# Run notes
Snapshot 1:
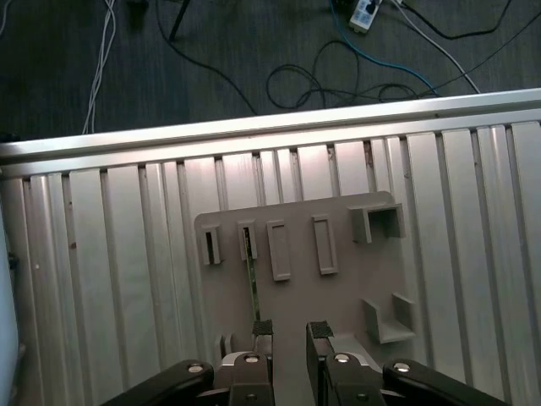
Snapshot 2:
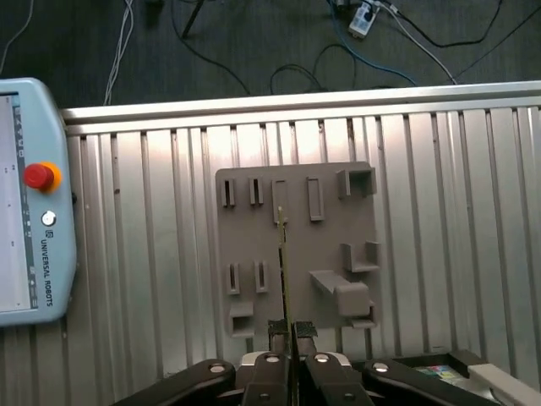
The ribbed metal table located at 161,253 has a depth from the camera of 43.9 centimetres.
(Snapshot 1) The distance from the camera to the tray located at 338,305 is 34.3 centimetres.
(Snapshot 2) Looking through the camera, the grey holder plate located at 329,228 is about 44.3 centimetres away.
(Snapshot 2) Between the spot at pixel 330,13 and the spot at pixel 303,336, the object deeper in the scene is the spot at pixel 330,13.
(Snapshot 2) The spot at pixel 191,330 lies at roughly 43.7 centimetres from the camera.
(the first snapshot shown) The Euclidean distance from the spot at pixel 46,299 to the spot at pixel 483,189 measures 47.8 centimetres.
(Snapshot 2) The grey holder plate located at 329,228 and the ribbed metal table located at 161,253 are 22.3 centimetres apart.
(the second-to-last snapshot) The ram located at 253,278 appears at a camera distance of 32.6 centimetres.
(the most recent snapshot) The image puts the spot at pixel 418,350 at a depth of 44.9 centimetres.
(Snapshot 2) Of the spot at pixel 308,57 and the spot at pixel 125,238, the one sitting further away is the spot at pixel 308,57.
